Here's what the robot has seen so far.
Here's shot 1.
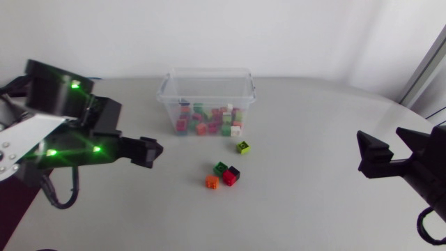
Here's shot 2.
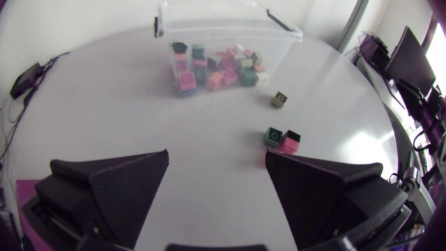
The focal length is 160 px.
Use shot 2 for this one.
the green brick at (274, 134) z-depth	30.8 cm
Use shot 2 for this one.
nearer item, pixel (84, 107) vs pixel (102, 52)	Pixel (84, 107)
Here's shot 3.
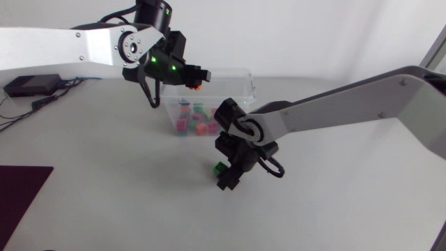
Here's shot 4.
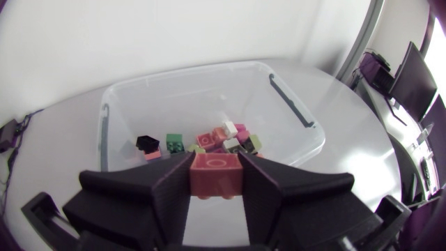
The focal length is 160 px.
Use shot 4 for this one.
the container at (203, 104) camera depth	29.6 cm
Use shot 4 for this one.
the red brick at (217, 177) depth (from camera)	8.8 cm
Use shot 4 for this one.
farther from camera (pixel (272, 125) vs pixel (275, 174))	Pixel (272, 125)
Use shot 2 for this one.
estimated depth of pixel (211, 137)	30.9 cm
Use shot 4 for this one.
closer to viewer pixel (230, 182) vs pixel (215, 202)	Pixel (230, 182)
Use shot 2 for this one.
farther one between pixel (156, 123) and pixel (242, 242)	Pixel (156, 123)
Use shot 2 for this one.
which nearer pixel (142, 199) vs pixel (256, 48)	Pixel (142, 199)
